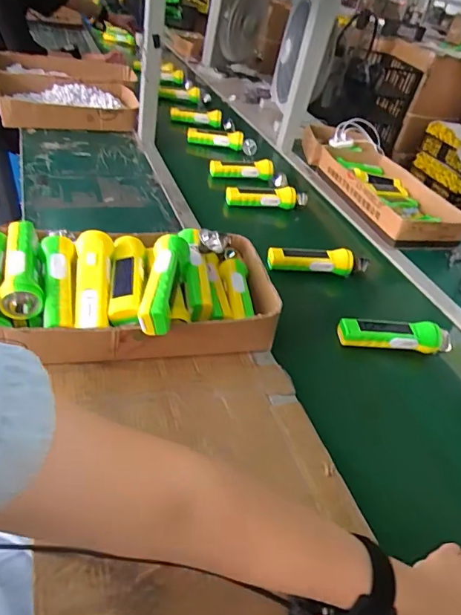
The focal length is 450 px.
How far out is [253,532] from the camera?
33.6 centimetres

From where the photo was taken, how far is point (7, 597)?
1.433 feet

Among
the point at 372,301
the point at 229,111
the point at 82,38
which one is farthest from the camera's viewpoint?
the point at 82,38

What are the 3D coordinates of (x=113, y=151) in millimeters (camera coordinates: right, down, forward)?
(-292, -390, 1119)

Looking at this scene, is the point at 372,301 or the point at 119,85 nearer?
the point at 372,301

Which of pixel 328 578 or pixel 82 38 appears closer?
pixel 328 578

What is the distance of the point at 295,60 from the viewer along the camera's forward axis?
1423 millimetres

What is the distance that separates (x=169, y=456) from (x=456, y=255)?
941mm

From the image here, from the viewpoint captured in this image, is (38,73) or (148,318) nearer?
(148,318)

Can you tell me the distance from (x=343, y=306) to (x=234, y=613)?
1.934 ft

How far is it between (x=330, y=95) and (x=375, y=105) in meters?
0.402

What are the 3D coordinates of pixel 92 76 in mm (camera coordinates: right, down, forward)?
(-415, -693, 1346)

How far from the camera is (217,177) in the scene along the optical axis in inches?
45.17

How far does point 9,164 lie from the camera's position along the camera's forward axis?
160.4 centimetres

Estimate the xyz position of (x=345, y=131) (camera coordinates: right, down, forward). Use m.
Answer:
(0.344, -0.527, 1.328)

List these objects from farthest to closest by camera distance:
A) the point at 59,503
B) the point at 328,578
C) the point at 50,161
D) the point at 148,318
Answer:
the point at 50,161 > the point at 148,318 > the point at 328,578 > the point at 59,503

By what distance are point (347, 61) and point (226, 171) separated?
1066mm

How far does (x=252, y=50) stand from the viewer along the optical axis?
2.133 meters

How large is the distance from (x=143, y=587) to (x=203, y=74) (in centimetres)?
185.6

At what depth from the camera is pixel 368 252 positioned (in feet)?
3.364

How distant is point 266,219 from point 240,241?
324 millimetres

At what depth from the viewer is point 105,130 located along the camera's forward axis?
3.958 ft

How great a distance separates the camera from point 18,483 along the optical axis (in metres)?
0.245
